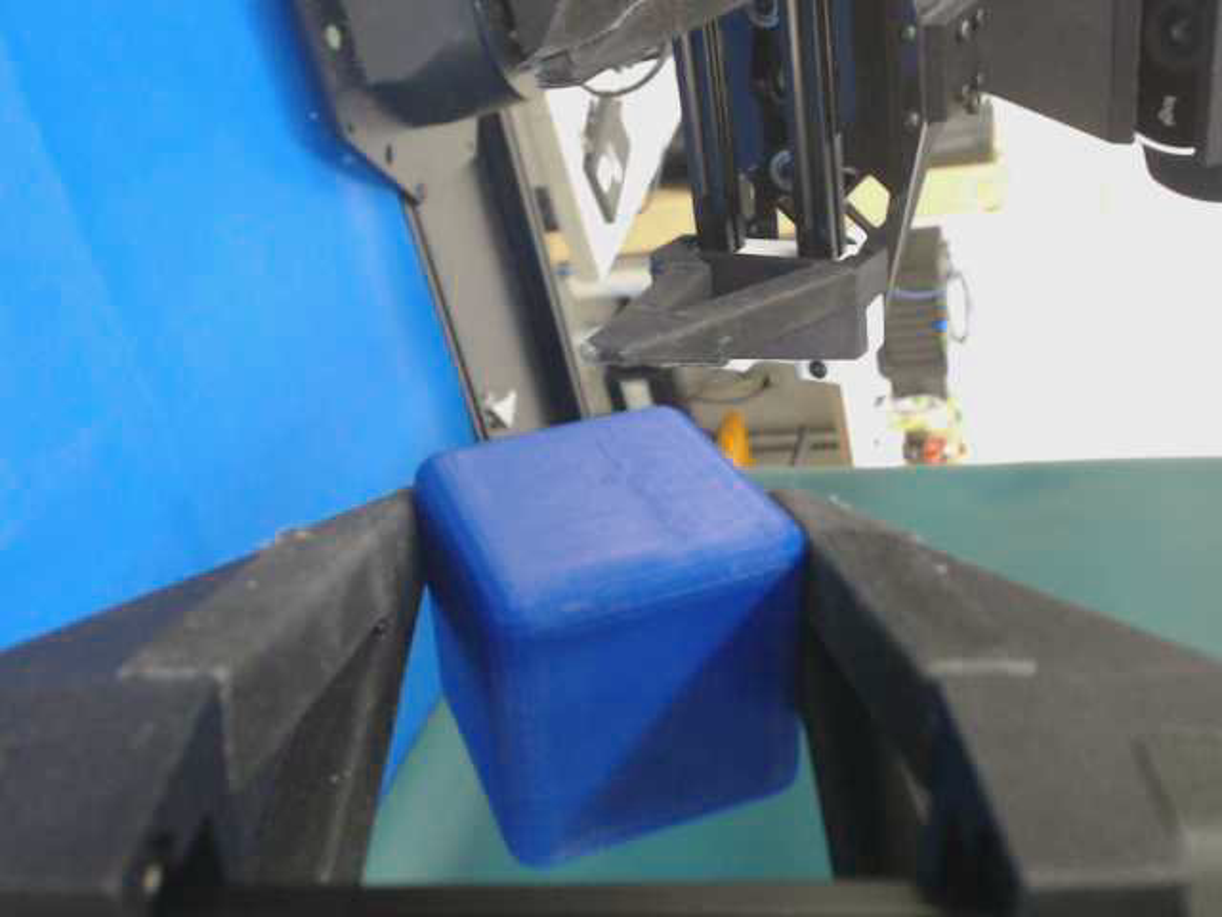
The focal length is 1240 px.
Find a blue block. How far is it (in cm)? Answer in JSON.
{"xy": [617, 574], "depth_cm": 13.6}
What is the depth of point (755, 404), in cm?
318.2
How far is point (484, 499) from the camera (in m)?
0.15
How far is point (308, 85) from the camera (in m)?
0.63
